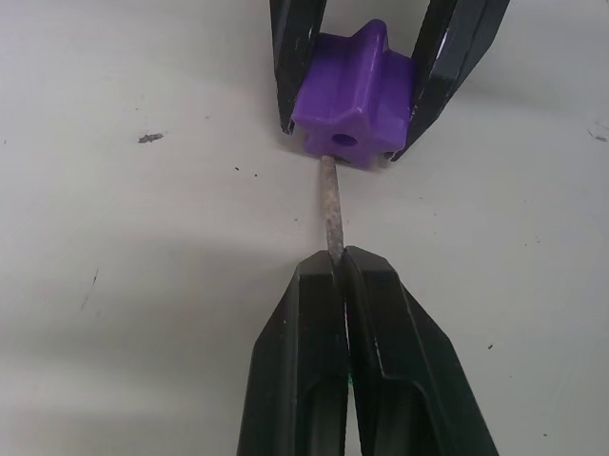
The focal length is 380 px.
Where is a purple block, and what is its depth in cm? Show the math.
Position in the image: (352, 108)
Edges: (341, 157), (377, 20)
Apparent size = √((377 - 341)² + (157 - 20)²) = 142 px
Real size ≈ 3.8 cm
Distance = focal length × real size / apparent size = 380 × 3.8 / 142 = 10.2 cm
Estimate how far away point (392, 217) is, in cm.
11.7
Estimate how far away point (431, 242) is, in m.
0.12
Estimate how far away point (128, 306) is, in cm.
10.4
